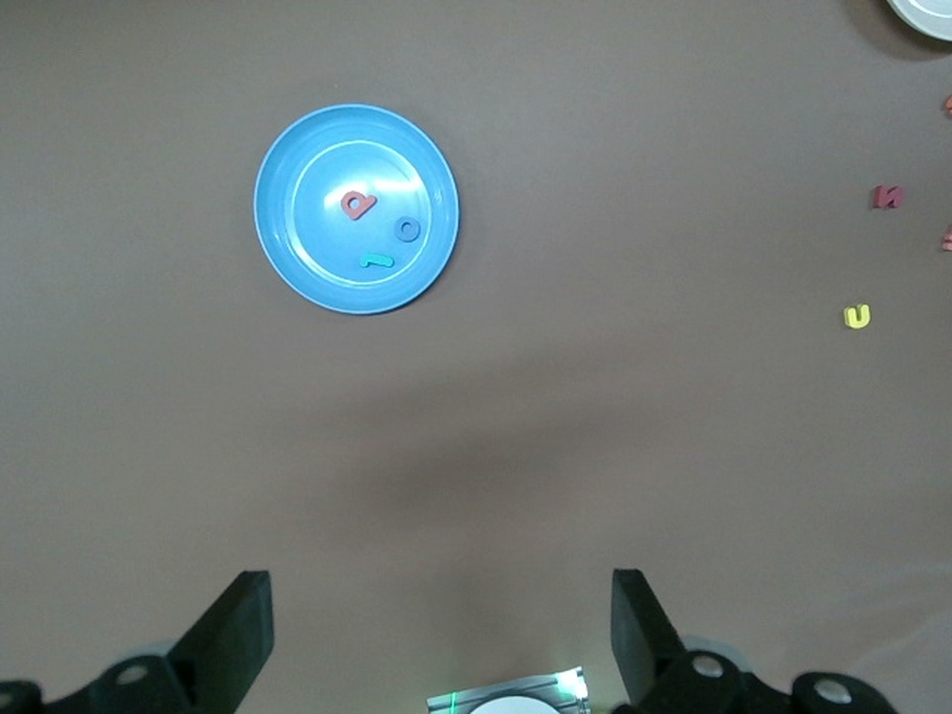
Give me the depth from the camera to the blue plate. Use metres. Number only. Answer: 0.572
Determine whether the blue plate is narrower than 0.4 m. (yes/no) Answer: yes
